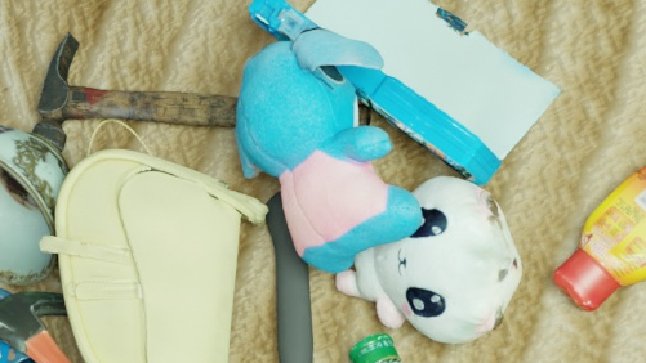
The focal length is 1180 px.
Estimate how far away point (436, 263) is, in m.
0.954
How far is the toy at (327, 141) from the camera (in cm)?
97.9
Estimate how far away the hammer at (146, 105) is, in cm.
111.3
